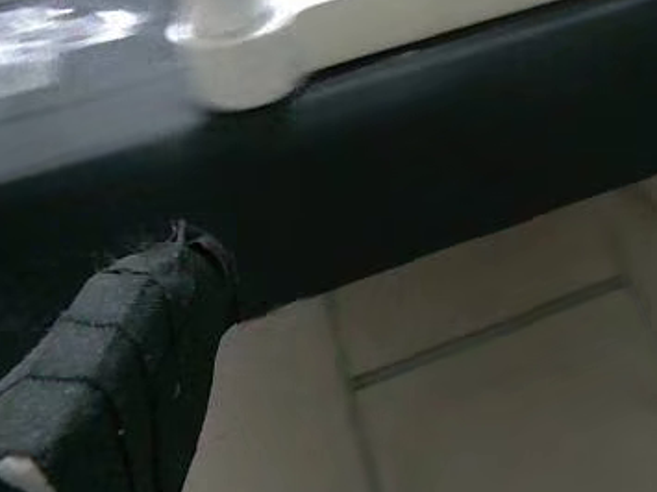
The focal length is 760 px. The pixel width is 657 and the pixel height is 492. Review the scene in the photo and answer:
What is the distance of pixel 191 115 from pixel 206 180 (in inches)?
1.32

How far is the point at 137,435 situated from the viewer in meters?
0.076

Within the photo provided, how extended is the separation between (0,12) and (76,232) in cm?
25.0

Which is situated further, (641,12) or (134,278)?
(641,12)

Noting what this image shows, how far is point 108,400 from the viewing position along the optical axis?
0.071 m

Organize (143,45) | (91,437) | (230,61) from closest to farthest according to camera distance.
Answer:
(91,437) < (230,61) < (143,45)

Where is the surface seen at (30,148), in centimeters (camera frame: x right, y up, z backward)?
(-12.9, 4.3, -34.2)

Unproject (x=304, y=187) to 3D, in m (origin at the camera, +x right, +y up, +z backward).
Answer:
(-0.010, 0.025, -0.325)

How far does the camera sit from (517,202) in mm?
346

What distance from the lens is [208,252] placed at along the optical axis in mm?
100

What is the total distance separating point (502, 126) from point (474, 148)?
16mm

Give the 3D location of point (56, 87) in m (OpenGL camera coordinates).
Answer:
(-0.135, 0.080, -0.388)

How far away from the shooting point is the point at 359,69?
32.9 centimetres

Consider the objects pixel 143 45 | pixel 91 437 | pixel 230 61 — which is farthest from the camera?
pixel 143 45

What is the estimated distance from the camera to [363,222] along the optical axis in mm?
336

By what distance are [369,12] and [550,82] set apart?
0.288 feet

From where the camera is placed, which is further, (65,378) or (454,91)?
(454,91)

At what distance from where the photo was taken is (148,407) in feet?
0.261

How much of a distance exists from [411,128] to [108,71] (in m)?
0.168

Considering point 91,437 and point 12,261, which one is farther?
point 12,261

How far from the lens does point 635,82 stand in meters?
0.335

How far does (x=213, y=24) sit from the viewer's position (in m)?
0.293

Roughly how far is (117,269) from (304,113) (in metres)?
0.240
